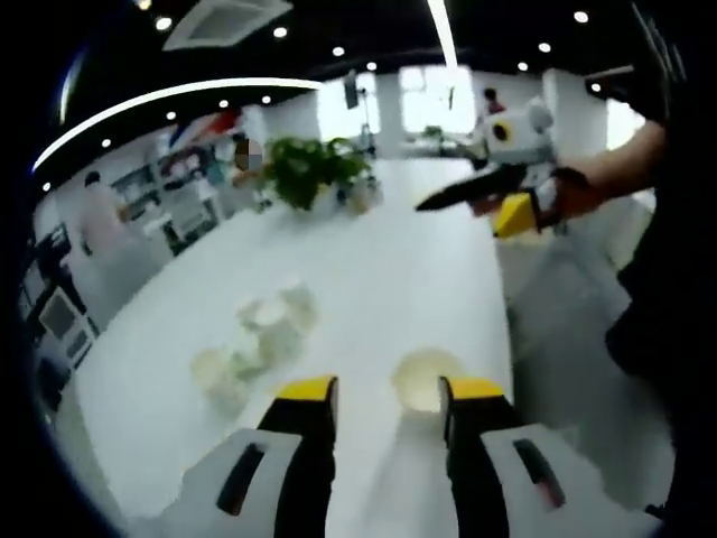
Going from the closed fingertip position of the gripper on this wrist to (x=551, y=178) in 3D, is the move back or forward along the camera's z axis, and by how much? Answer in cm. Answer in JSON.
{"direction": "forward", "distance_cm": 5.0}

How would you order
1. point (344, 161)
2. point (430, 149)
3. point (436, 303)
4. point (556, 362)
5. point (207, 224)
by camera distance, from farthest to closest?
point (430, 149)
point (207, 224)
point (344, 161)
point (436, 303)
point (556, 362)

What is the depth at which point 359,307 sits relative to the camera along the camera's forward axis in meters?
0.427

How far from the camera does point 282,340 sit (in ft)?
1.015

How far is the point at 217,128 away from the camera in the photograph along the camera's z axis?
3.624 metres

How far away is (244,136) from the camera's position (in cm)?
432.9

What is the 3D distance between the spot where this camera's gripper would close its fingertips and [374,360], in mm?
220

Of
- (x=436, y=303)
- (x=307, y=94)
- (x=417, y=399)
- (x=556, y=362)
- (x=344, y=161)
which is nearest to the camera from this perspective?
(x=417, y=399)

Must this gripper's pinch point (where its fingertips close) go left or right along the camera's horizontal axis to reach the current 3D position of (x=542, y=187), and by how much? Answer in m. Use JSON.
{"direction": "right", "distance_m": 0.143}

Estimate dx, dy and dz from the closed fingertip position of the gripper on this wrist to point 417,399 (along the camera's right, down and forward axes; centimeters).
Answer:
(3.3, 6.2, 7.1)

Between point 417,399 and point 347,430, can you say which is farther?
point 347,430

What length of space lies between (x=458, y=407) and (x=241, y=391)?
0.320m

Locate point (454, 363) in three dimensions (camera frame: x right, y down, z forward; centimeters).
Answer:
(7.2, 8.9, 22.3)

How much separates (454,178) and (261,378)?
1.217 meters

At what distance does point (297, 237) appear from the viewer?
0.719 meters

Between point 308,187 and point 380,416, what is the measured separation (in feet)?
2.212

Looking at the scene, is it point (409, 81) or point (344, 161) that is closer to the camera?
point (344, 161)

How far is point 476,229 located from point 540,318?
395mm

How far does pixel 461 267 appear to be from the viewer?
49.6cm

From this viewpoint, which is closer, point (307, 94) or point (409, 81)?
point (409, 81)

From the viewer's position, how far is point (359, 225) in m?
0.727

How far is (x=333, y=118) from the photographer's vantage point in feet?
14.540

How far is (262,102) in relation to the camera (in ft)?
14.516

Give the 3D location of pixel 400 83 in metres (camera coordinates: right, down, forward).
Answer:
(0.360, -4.079, 3.853)

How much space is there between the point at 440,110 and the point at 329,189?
465.9cm

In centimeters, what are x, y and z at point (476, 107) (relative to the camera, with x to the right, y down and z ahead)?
(190.8, -345.3, 372.1)

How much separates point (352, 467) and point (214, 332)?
15.00 inches
